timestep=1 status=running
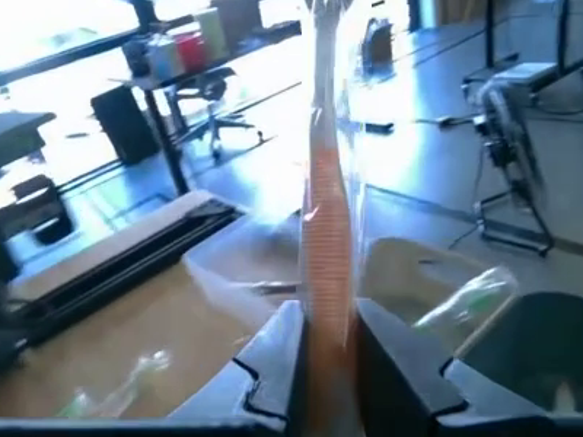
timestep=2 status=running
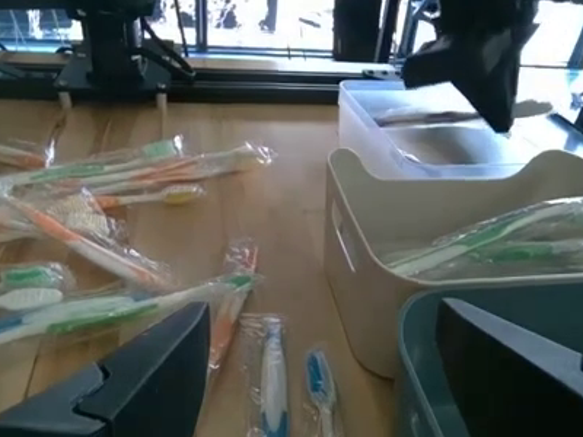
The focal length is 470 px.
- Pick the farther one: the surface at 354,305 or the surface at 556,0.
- Farther: the surface at 556,0
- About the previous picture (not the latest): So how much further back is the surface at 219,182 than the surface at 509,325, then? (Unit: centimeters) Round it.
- The surface at 219,182 is 262 cm farther back.
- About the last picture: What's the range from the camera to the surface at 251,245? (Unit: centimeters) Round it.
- Depth: 35 cm.
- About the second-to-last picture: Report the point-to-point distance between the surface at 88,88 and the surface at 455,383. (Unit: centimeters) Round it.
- I get 368 cm.
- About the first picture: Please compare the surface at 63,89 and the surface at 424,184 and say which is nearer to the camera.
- The surface at 424,184, by the look of it.
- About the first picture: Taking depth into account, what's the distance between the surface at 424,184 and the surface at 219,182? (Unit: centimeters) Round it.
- 126 cm or so.
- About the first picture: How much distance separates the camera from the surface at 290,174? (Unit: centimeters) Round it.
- Estimated at 285 cm.
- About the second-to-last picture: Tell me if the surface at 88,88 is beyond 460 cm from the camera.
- Nope
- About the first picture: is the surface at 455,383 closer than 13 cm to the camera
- Yep
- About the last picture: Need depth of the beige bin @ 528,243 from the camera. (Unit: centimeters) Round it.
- Around 30 cm.
